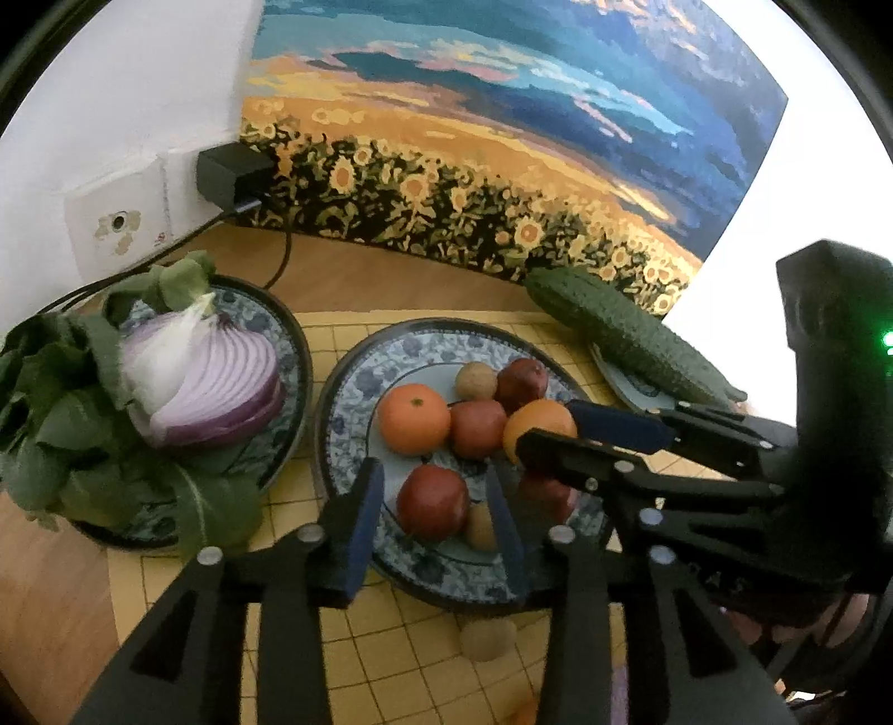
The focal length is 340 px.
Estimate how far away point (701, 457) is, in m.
0.121
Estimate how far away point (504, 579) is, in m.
0.138
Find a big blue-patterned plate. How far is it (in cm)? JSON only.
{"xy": [451, 575], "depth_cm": 13.3}
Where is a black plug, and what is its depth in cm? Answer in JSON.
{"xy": [234, 172], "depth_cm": 18.3}
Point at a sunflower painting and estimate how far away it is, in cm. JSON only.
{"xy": [503, 139], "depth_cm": 22.3}
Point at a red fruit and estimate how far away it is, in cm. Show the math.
Pixel: (432, 499)
Opposite edges: (399, 492), (467, 515)
Size in the image = sqrt((467 - 399)**2 + (515 - 492)**2) = 72 px
Actual size ~ 3.0 cm
Depth = focal length * actual size / size in the image = 340 * 3.0 / 72 = 14.2 cm
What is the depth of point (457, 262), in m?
0.315
